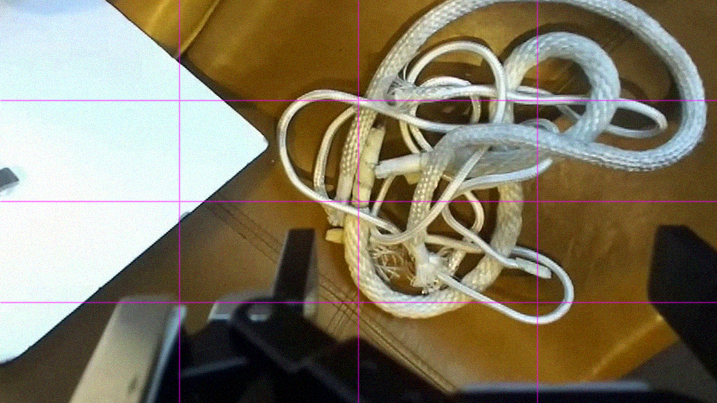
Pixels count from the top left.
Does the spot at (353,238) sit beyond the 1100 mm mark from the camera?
nope

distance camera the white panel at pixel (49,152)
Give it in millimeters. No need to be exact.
320

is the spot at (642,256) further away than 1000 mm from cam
nope

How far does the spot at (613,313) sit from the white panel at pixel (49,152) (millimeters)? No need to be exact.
408

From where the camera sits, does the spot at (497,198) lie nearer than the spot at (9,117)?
nope

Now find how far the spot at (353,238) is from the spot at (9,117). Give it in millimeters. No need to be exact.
236

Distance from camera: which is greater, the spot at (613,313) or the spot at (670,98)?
spot at (613,313)

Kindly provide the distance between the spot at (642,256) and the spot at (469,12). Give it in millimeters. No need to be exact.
226

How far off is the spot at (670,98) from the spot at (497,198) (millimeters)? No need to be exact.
136

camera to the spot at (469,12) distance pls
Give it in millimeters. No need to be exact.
399

